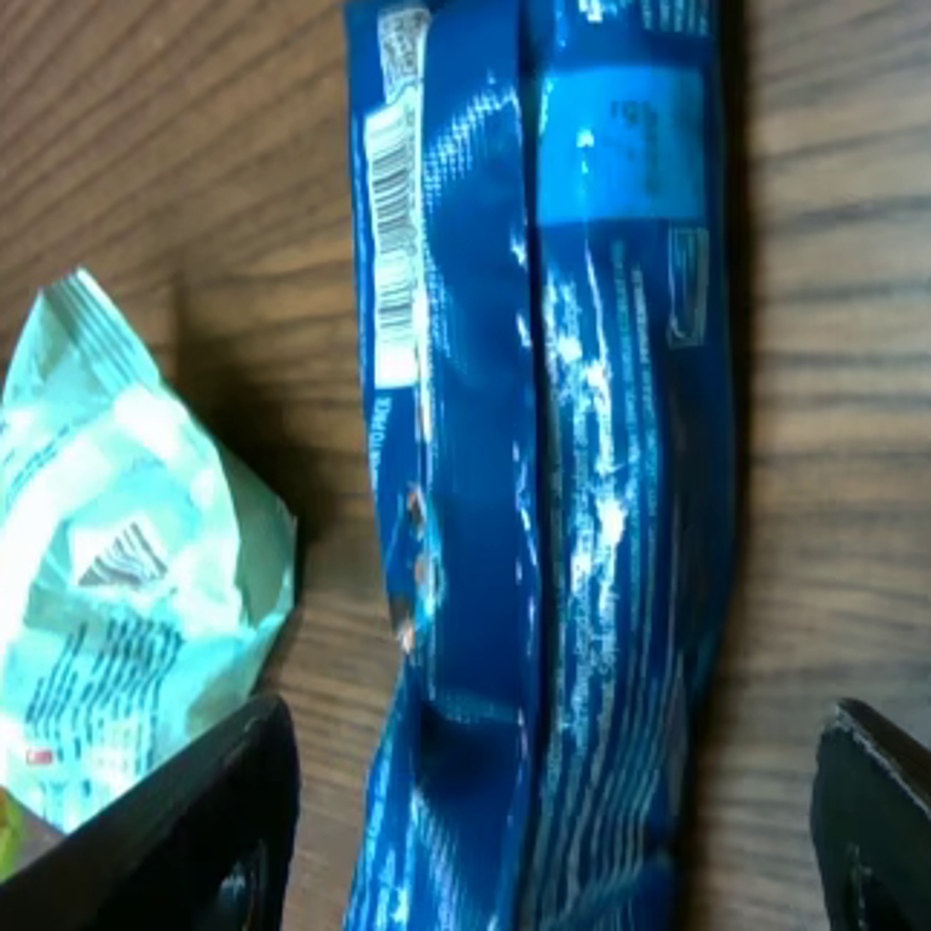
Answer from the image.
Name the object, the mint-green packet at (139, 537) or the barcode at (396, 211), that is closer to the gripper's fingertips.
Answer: barcode
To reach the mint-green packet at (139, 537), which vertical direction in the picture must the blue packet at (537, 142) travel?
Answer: down
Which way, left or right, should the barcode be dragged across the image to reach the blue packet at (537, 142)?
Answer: right
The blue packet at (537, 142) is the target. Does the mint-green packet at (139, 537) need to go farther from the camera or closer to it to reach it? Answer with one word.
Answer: closer
